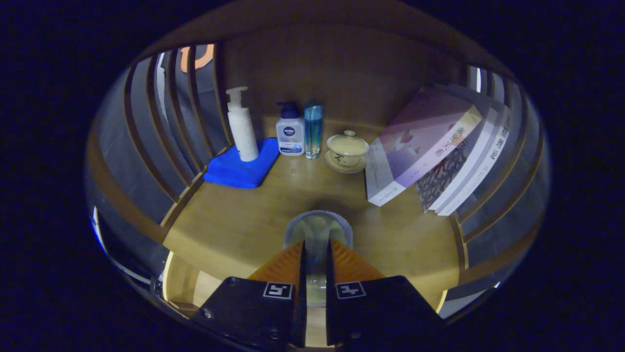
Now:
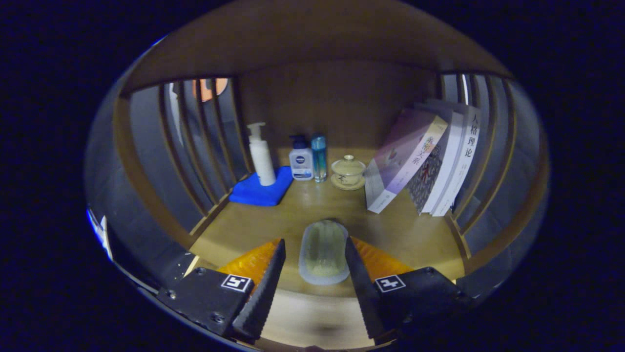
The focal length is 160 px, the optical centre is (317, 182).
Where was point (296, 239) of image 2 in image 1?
[280, 235]
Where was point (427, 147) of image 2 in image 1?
[456, 139]
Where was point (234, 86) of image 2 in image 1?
[218, 49]
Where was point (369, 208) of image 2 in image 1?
[370, 200]
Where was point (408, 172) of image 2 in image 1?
[426, 164]
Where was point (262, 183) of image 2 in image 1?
[243, 158]
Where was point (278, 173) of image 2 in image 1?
[262, 147]
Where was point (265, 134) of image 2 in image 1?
[247, 100]
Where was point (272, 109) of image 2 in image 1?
[260, 71]
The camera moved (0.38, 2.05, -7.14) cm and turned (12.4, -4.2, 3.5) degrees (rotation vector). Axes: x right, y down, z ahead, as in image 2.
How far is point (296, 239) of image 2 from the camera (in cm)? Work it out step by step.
Match in image 1: (280, 235)
Lens distortion: too large to triangulate
Estimated depth ≈ 27.1 cm
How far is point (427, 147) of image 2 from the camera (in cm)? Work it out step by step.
Match in image 1: (456, 139)
Lens distortion: too large to triangulate
Estimated depth ≈ 20.8 cm
